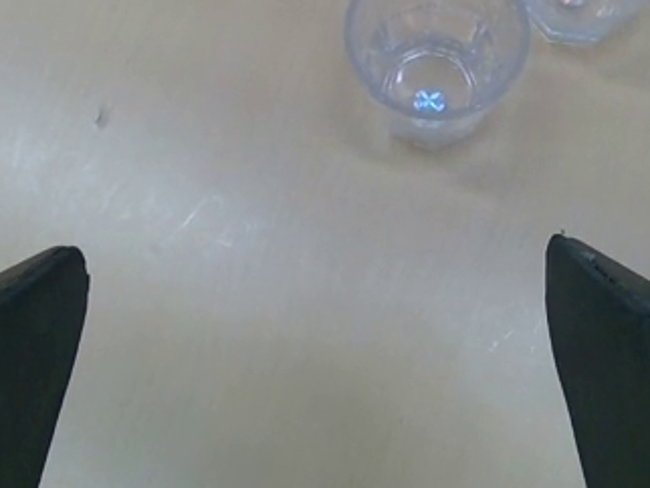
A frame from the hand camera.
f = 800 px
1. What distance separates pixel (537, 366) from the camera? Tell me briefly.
The distance from the camera to pixel (537, 366) is 31.5 centimetres.
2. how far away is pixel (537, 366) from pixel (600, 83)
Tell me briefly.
The direct distance between pixel (600, 83) and pixel (537, 366) works out to 12.0 centimetres.
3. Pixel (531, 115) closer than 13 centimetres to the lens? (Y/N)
N.
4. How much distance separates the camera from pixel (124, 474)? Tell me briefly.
Pixel (124, 474) sits 32.5 centimetres from the camera.
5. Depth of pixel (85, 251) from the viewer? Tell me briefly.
From where the picture was taken, pixel (85, 251) is about 34.0 centimetres away.
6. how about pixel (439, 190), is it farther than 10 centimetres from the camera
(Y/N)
Y.
